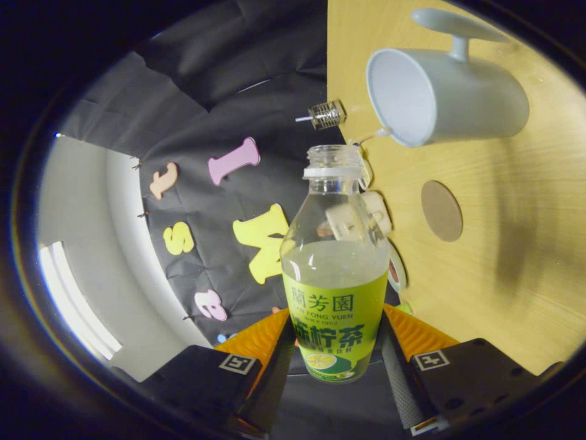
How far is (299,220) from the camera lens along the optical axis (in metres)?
0.100

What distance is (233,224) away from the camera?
89.1cm

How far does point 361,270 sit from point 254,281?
2.991 feet

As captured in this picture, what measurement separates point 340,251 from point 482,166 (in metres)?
0.166

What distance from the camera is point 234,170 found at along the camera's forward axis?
0.855m

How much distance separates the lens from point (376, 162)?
452 mm

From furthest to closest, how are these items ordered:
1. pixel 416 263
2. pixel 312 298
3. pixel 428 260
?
1. pixel 416 263
2. pixel 428 260
3. pixel 312 298

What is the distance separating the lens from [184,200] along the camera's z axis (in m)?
0.926

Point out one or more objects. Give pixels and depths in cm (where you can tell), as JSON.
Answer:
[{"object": "round brown coaster", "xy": [441, 210], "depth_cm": 21.5}, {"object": "wooden table", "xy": [518, 246]}, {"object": "white cup", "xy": [443, 97]}, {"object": "clear juice bottle", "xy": [335, 270]}]

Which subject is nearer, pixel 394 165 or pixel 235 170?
pixel 394 165

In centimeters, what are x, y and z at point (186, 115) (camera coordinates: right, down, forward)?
(-63.6, -66.0, 84.0)

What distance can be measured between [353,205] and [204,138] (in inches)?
40.43

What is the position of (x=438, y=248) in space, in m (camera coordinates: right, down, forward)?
(0.226, 0.052, 0.250)

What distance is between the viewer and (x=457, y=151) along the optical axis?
142 millimetres

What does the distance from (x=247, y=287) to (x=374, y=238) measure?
95.3 centimetres

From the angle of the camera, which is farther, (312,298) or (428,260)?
(428,260)

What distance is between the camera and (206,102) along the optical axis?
0.819 meters

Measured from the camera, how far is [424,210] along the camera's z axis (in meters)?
0.271
